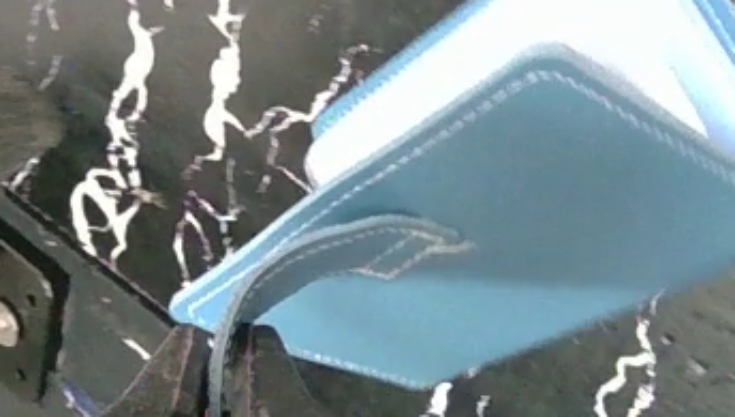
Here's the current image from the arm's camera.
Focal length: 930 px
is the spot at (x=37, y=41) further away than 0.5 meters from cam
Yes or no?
No.
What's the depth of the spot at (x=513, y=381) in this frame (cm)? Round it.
24
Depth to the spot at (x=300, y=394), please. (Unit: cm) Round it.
11
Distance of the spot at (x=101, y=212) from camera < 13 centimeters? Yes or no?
No.
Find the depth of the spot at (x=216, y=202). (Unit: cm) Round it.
28
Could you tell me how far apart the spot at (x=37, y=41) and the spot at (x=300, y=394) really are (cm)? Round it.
23
